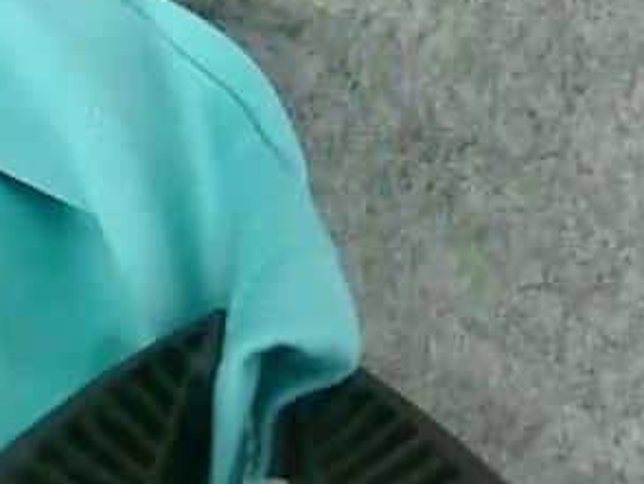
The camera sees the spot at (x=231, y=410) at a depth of 12.1 centimeters.
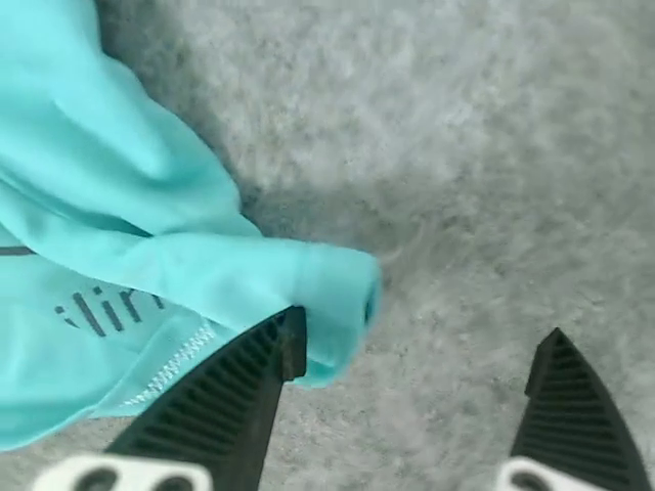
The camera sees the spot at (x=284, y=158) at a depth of 15.2 centimeters.
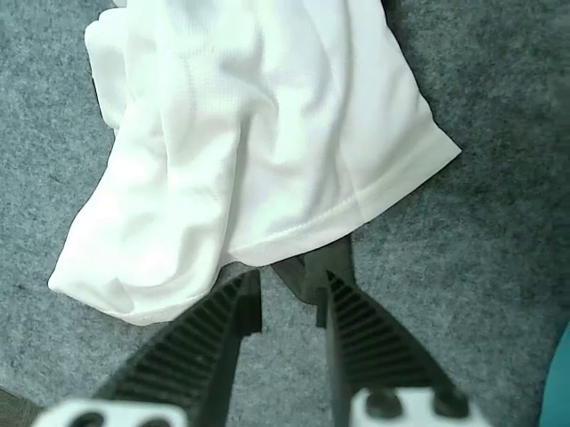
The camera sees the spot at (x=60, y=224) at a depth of 26.9 centimeters.
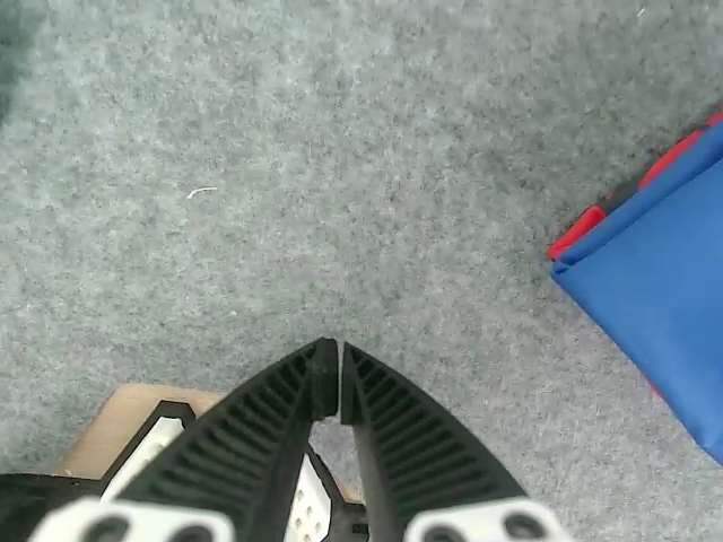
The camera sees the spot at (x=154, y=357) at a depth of 23.6 centimeters.
